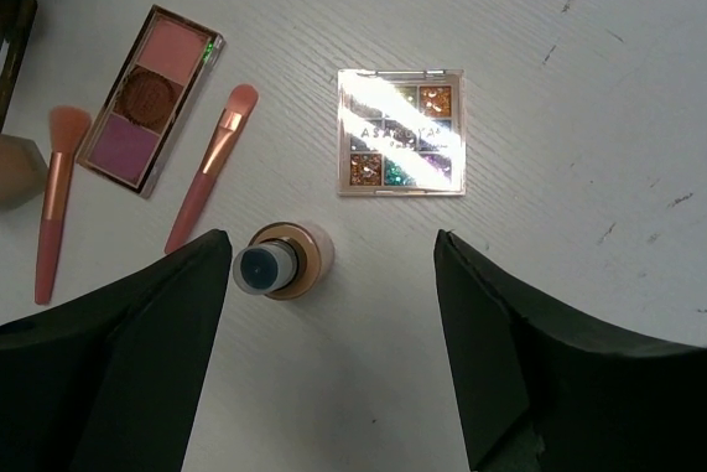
- If the palette at x=399, y=117 were moved to the other side of the tan bottle at x=0, y=169, which way would it travel in the picture, right or left?
- Left
- Once the photo is flipped top to bottom, which side of the frame holds the tan bottle at x=0, y=169, left or right?
- Left
